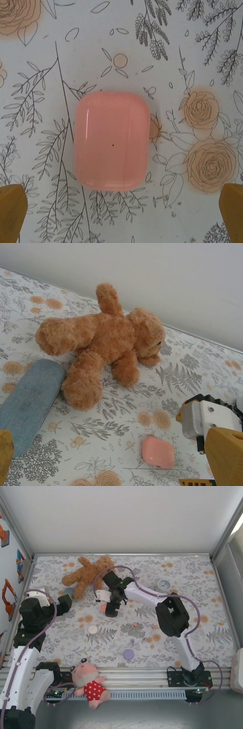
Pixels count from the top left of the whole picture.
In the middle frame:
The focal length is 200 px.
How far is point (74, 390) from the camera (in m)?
0.30
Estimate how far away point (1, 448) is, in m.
0.09
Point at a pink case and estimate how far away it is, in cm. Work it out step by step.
Location: (158, 451)
Edge pixels: (141, 446), (175, 460)
Span in the image = sqrt((175 - 141)**2 + (460 - 446)**2) = 37 px
Physical span ~ 6.3 cm
Depth = focal length * physical span / span in the image = 200 * 6.3 / 37 = 34.1 cm
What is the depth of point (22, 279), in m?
0.50
